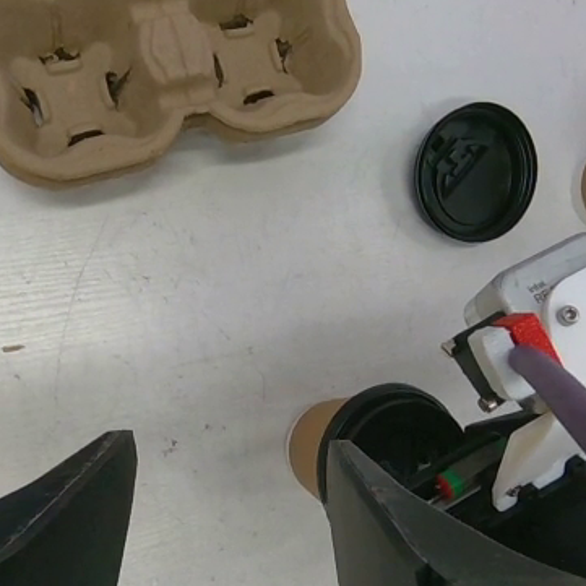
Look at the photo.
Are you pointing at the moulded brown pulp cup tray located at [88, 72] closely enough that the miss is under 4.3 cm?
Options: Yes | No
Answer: No
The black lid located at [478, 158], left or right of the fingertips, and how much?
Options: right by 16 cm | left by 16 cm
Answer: right by 16 cm
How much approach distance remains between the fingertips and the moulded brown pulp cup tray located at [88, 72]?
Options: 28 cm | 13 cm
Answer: 28 cm
